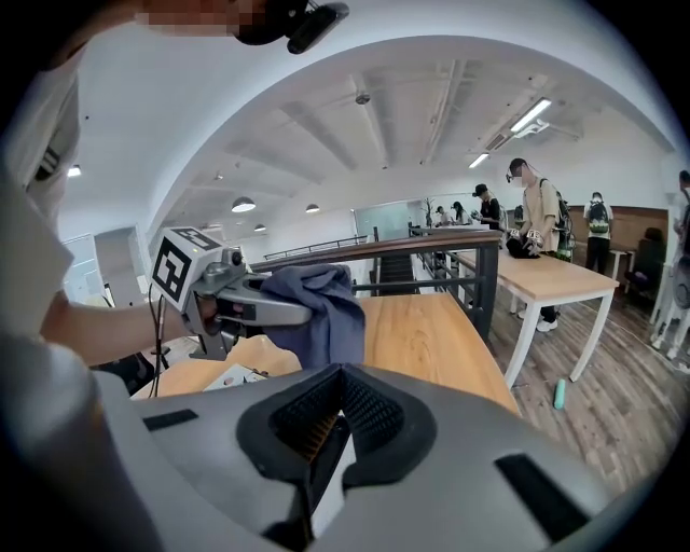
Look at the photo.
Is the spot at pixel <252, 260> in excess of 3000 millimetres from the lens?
yep
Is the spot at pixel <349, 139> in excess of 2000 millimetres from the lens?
yep
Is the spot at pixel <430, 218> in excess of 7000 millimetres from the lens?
nope
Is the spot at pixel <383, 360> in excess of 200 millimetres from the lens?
yep
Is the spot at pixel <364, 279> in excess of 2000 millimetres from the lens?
yep
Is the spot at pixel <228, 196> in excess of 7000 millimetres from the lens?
nope
